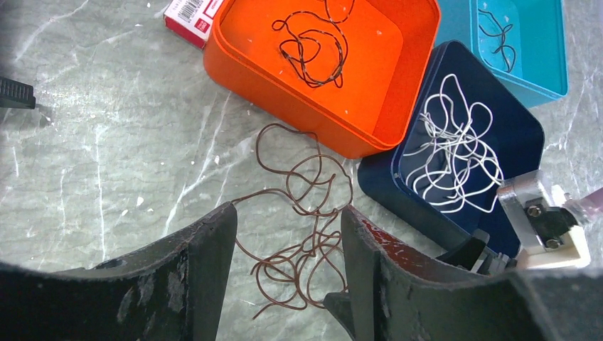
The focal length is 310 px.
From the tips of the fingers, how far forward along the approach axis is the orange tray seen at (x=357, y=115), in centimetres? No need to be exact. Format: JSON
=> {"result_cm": 17}
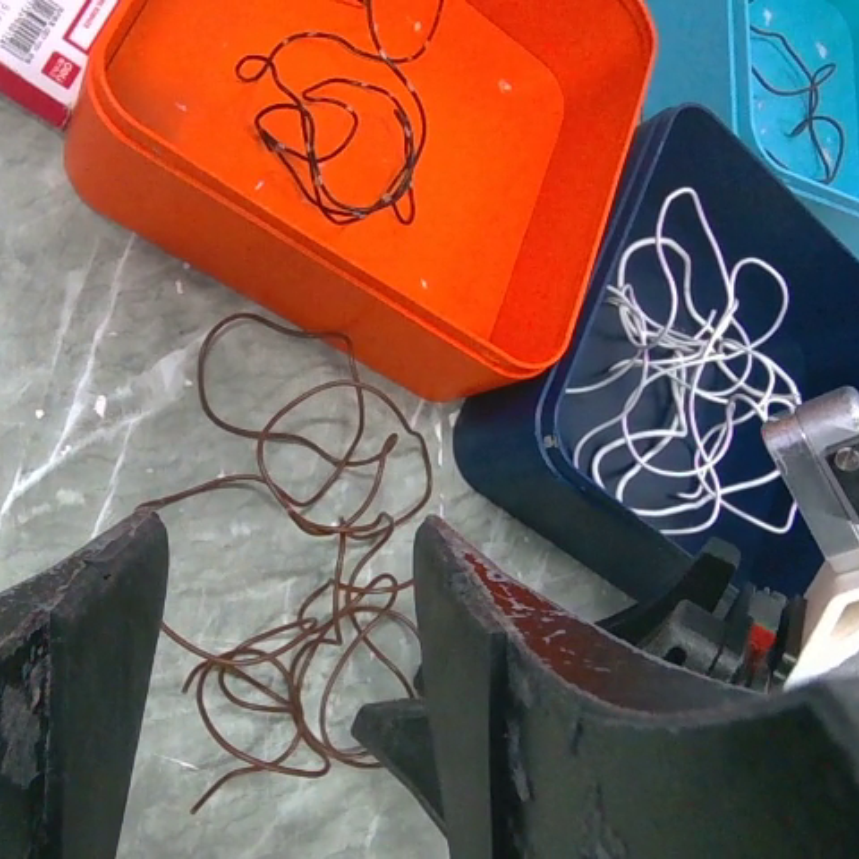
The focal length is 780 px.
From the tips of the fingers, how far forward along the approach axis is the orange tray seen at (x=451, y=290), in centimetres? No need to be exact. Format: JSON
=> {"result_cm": 17}
